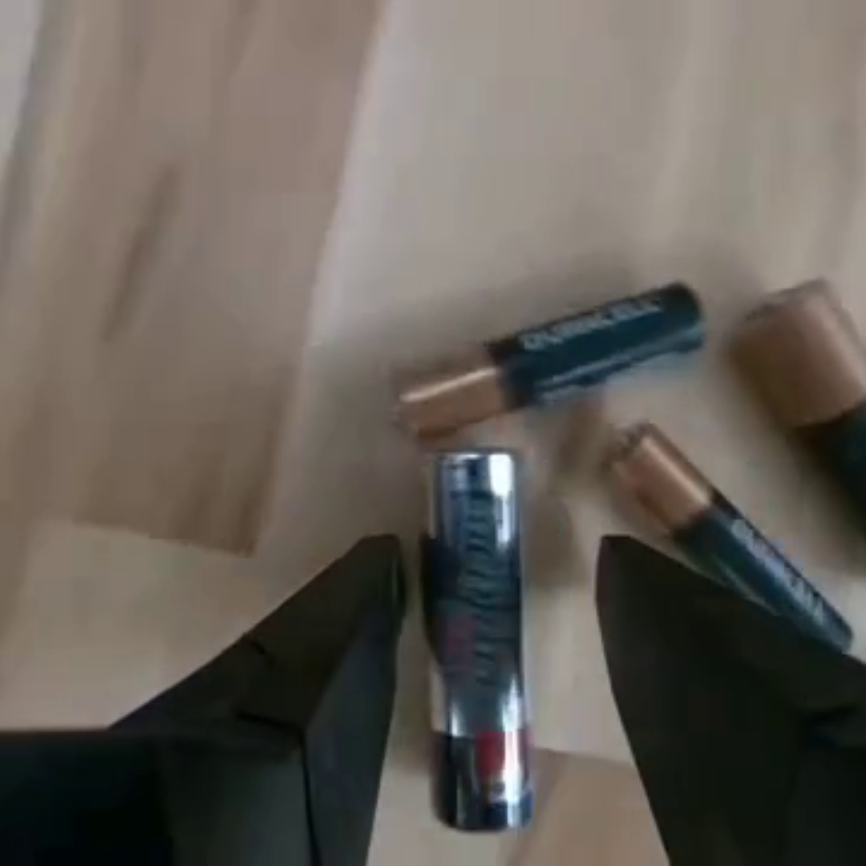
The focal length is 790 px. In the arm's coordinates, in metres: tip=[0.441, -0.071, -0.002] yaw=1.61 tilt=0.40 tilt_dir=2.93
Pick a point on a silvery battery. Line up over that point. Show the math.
Silvery battery: pixel (475, 576)
Where the gripper would land: (507, 567)
Offset right in the picture ~ -0.006 m
Offset up in the picture ~ 0.000 m
Picture right, in the arm's axes = (cos(yaw), sin(yaw)) = (cos(1.61), sin(1.61)) = (-0.039, 0.999)
Picture up, in the arm's axes = (-sin(yaw), cos(yaw)) = (-0.999, -0.039)
Move = offset right * picture right + offset up * picture up = -0.006 * (-0.039, 0.999) + 0.000 * (-0.999, -0.039) = (0.000, -0.006) m
New position = tip + move = (0.441, -0.071) + (0.000, -0.006) = (0.441, -0.077) m
Length of the move = sqrt(0.000**2 + (-0.006)**2) = 0.006 m
Already lined up (within 0.02 m)? 0.006 < 0.02, so yes
